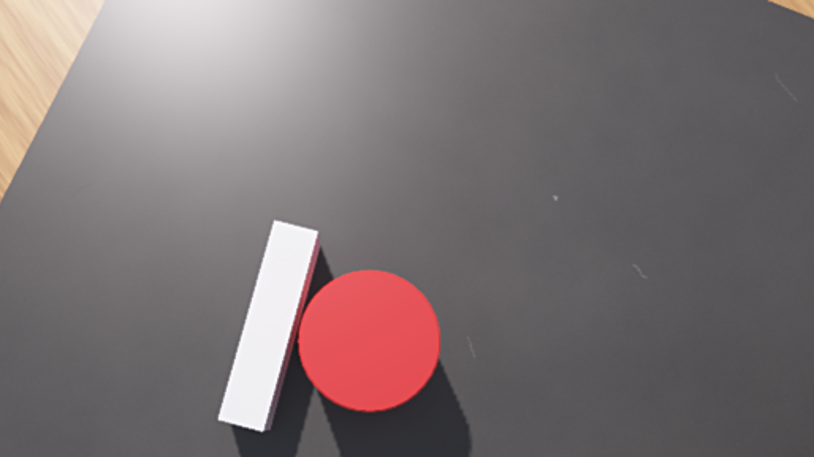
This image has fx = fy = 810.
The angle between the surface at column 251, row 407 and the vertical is 90 degrees.
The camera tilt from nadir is 13 degrees.
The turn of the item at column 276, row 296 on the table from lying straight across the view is 76 degrees.
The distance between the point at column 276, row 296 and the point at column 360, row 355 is 4 cm.
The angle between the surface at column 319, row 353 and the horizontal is 0 degrees.
